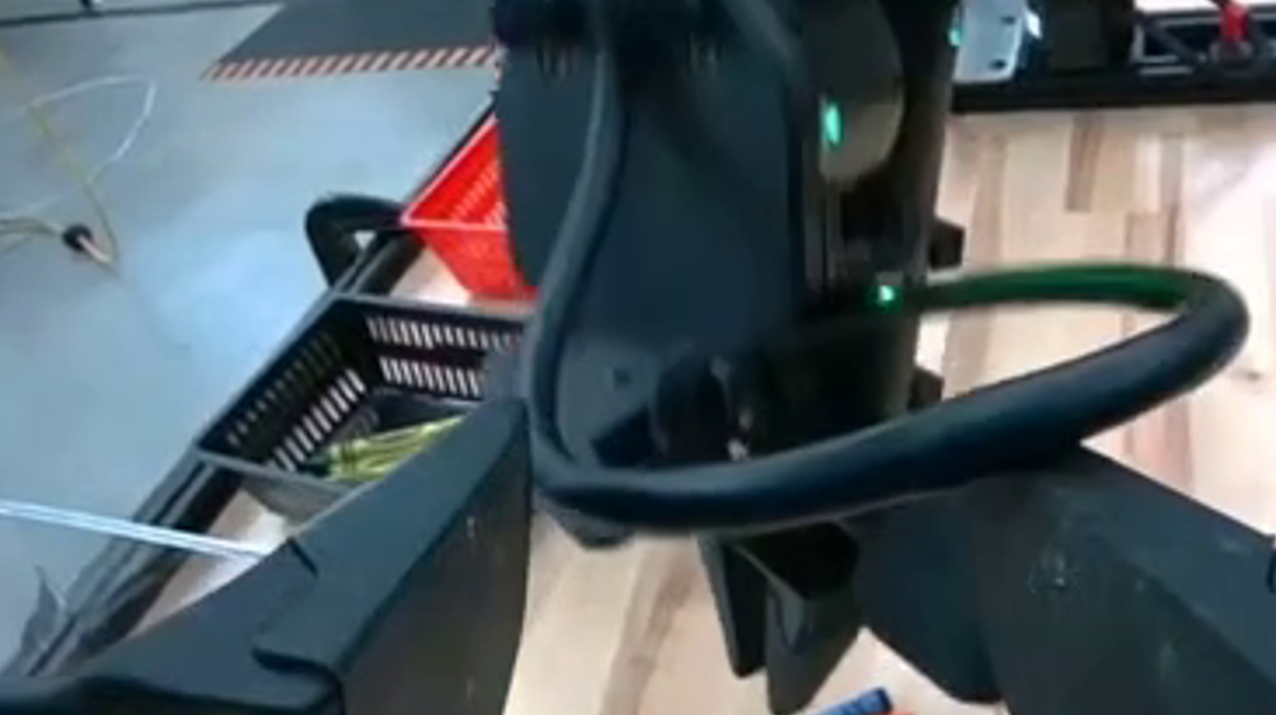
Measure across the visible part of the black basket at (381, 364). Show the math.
Real size ≈ 11.6 cm
Edges: (263, 498), (442, 307)
Apparent size = sqrt((442 - 263)^2 + (498 - 307)^2) = 262 px
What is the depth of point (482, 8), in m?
3.23
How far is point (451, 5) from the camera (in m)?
3.32
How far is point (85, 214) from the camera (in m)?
2.82
